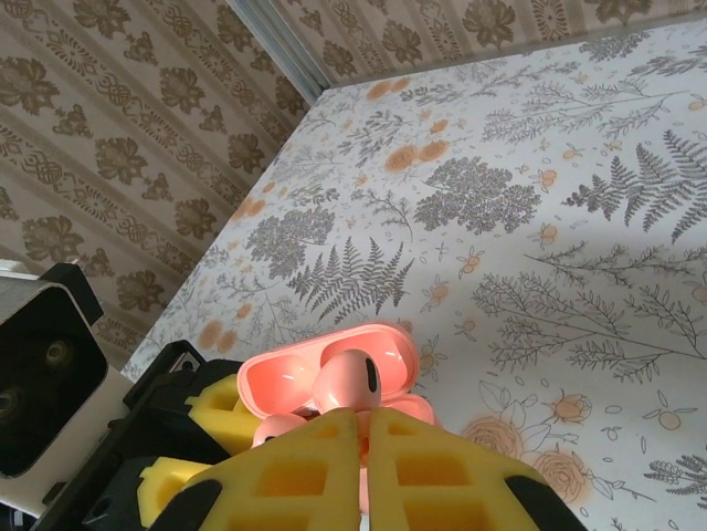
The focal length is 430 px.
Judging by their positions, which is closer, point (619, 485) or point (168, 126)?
point (619, 485)

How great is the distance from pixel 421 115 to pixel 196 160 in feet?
1.226

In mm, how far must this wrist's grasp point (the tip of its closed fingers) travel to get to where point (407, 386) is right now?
26

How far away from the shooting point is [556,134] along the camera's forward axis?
1.249ft

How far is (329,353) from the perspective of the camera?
4.89 inches

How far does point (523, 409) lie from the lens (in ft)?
0.880

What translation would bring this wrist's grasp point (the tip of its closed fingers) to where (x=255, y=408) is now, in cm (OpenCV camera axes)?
(-3.3, 0.9, 4.2)

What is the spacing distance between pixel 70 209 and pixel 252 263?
0.273 m

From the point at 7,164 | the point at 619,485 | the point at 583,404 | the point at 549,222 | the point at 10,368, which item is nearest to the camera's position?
the point at 10,368

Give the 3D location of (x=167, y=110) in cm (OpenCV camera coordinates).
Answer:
(-28.5, -23.3, 64.4)

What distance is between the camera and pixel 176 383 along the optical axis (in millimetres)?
160

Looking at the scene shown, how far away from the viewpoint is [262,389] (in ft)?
0.442

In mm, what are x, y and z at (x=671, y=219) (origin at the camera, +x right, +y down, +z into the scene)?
(207, -30, 281)

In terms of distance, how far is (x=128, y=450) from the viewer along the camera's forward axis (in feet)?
0.478

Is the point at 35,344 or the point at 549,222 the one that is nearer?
the point at 35,344

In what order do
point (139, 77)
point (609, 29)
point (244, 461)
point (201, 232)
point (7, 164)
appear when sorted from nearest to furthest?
point (244, 461)
point (609, 29)
point (7, 164)
point (139, 77)
point (201, 232)

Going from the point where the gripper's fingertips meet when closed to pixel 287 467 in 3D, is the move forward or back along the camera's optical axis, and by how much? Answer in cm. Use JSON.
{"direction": "back", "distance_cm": 2.2}

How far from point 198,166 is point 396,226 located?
40.8cm

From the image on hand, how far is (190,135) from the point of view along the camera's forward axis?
2.212 feet

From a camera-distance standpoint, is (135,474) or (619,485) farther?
(619,485)

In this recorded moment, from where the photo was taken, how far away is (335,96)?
694 millimetres

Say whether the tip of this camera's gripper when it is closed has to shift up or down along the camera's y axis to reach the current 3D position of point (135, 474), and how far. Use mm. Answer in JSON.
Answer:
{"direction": "down", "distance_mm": 28}

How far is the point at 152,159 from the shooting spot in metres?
0.644

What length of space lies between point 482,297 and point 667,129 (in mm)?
186

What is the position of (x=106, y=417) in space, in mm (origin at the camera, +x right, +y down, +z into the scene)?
(-94, 57, 160)

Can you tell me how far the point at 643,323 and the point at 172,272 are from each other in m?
0.640

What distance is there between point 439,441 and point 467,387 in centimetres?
23.7
